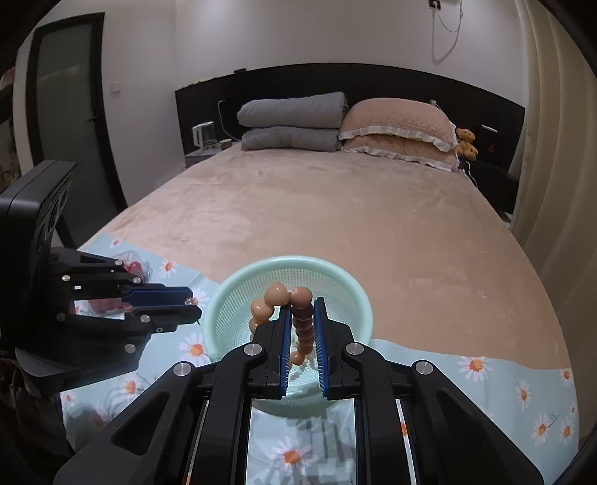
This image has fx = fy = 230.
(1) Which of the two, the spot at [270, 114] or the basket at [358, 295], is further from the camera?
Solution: It's the spot at [270, 114].
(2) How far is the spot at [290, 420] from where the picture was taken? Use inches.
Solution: Its depth is about 8.8 inches.
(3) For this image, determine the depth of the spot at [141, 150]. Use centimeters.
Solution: 156.0 centimeters or so.
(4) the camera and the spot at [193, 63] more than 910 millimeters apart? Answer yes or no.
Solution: yes
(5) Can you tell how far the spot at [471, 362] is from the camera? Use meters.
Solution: The spot at [471, 362] sits about 0.237 meters away.
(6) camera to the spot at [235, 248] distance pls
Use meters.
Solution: I'd estimate 0.493 meters.
